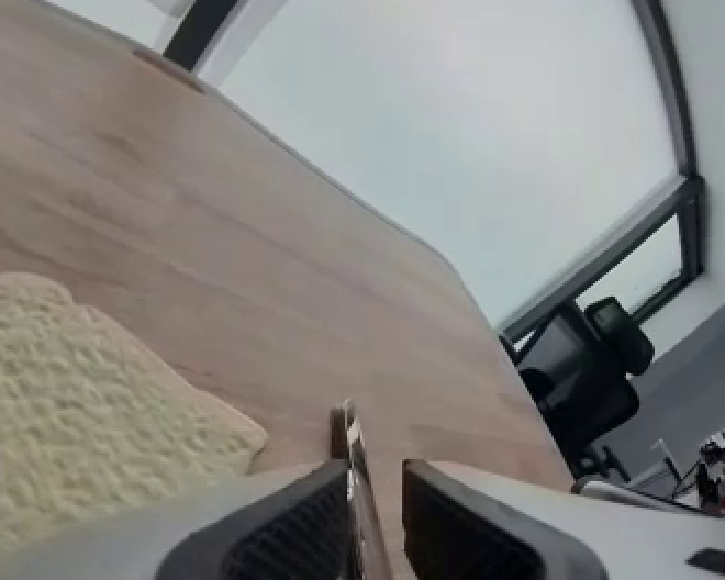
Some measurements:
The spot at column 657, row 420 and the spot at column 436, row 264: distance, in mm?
It comes to 2334mm.

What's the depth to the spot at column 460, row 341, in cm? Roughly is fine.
Around 46cm.

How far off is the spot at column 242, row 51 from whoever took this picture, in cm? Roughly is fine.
Close to 68cm.

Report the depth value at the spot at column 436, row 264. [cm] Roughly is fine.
About 66cm from the camera.

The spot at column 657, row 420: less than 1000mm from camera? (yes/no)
No

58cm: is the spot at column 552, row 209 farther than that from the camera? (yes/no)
Yes

